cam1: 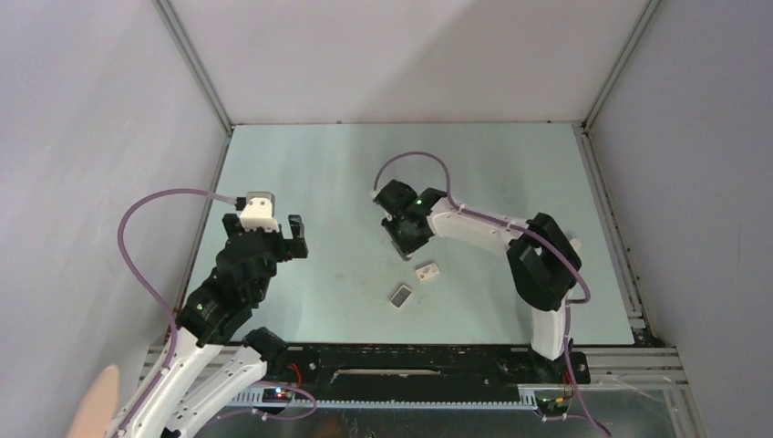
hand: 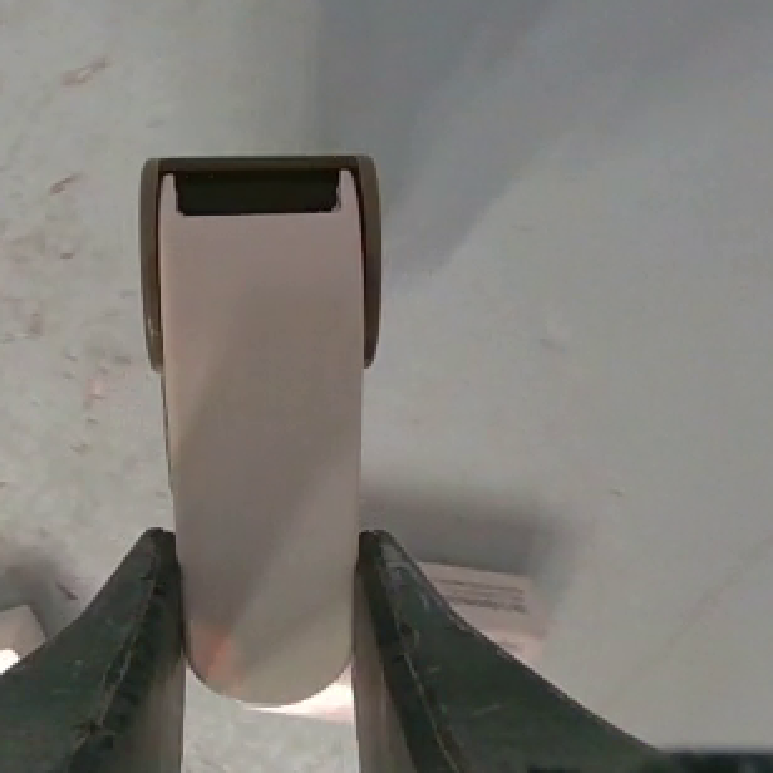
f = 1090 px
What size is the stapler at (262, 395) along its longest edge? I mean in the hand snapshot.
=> Roughly 0.068m.
